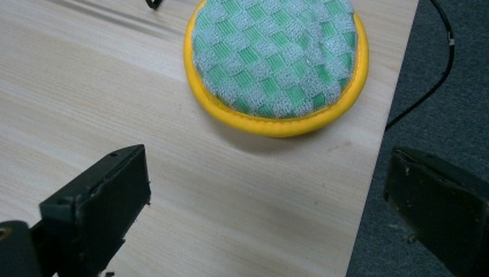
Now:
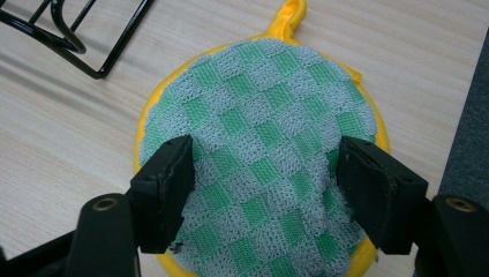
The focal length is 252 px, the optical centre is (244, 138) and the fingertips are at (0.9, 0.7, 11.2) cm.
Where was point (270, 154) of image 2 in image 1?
[282, 29]
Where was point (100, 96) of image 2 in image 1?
[154, 21]
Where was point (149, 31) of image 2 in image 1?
out of view
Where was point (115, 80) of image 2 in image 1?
[164, 10]
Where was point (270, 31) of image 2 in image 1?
out of view
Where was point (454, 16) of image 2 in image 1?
out of view
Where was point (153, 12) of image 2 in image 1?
out of view
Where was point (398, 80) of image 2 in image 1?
out of view
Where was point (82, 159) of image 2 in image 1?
[143, 61]
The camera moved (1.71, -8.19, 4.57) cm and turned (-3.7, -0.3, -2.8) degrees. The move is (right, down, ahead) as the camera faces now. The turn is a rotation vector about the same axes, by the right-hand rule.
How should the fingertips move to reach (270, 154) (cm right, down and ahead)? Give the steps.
Match in image 1: (282, 29)
Lens distortion: small
Corrected for the turn = (282, 29) rotated by (3.7, 0.3, 2.8) degrees = (290, 11)
Shift in y = 11 - 154 = -143 px
Pixels from centre = 11 - 138 = -127 px
Depth = (focal length × move down - pixels from centre × move ahead) / shift = (252 × (-8.19) - (-127) × 4.57) / (-143) = (-2063.88 - (-580.39)) / (-143) = -1483.49 / (-143) = 10.4 cm
Right of the camera = (x - centre x) × depth / focal length = (270 - 244) × 10.4 / 252 = 1.1 cm
Down from the camera = (y - centre y) × depth / focal length = (154 - 138) × 10.4 / 252 = 0.7 cm
Offset = (right, down, depth) - fingertips = (1.1, 0.7, 10.4) - (0.9, 0.7, 11.2) = (0.2, 0.0, -0.8) cm
If I closed now, would that point be between the fingertips? yes
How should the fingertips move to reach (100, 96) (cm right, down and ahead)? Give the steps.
Match in image 1: (154, 21)
Lens distortion: small
Corrected for the turn = (154, 21) rotated by (3.7, 0.3, 2.8) degrees = (159, -4)
Shift in y = -4 - 96 = -100 px
Pixels from centre = -4 - 138 = -142 px
Depth = (focal length × move down - pixels from centre × move ahead) / shift = (252 × (-8.19) - (-142) × 4.57) / (-100) = (-2063.88 - (-648.94)) / (-100) = -1414.94 / (-100) = 14.1 cm
Right of the camera = (x - centre x) × depth / focal length = (100 - 244) × 14.1 / 252 = -8.1 cm
Down from the camera = (y - centre y) × depth / focal length = (96 - 138) × 14.1 / 252 = -2.3 cm
Offset = (right, down, depth) - fingertips = (-8.1, -2.3, 14.1) - (0.9, 0.7, 11.2) = (-9.0, -3.0, 2.9) cm
If I closed now, would that point be between the fingertips? no
